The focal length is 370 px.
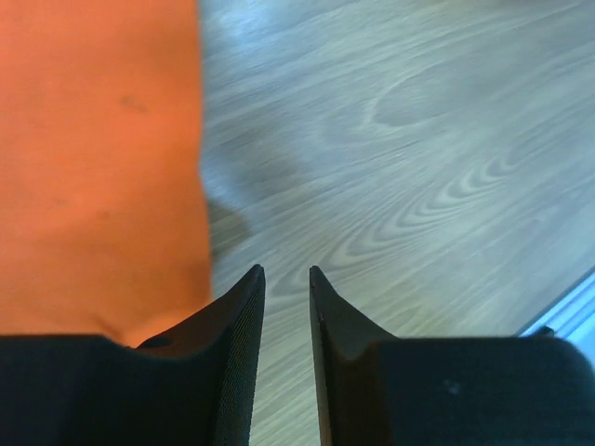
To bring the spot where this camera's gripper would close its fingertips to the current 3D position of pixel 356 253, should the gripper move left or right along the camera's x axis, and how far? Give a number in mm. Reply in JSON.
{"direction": "right", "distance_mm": 40}

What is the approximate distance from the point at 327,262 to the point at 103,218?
0.116 meters

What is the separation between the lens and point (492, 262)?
0.300m

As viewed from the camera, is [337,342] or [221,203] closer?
[337,342]

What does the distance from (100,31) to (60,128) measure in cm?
3.6

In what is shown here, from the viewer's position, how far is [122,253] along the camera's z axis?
14.5 cm

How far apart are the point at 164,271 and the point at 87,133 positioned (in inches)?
2.44

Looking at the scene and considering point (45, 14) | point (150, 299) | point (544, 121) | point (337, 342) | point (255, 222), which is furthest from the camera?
point (544, 121)

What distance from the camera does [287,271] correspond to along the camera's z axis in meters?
0.194

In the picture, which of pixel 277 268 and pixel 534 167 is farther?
pixel 534 167

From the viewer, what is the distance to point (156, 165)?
0.468ft

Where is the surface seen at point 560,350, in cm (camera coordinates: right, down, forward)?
(2.4, 1.1, 3.3)

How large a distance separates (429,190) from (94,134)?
0.188m

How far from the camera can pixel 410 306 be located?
25.9 centimetres

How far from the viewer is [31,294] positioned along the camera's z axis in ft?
0.438

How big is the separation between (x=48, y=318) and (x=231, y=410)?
9.6 centimetres

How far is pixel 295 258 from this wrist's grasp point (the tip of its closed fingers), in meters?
0.045

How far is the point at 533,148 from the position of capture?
282 millimetres

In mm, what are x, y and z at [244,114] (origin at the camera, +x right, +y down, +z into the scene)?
(-24, -49, 158)

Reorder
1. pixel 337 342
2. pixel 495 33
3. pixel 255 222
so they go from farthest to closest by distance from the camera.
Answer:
1. pixel 495 33
2. pixel 255 222
3. pixel 337 342

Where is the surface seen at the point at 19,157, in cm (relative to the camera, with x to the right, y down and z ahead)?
(-9.4, -2.3, 12.0)

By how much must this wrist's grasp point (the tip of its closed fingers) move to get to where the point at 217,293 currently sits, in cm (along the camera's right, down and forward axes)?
(-3.4, 1.3, 2.7)

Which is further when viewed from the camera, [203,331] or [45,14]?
[45,14]

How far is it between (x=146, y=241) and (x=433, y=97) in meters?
0.175

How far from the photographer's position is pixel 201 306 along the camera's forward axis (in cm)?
17.1

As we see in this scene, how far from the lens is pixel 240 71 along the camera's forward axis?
0.496 ft

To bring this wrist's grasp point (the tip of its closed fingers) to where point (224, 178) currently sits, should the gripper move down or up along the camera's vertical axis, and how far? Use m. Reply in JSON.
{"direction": "up", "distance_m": 0.040}
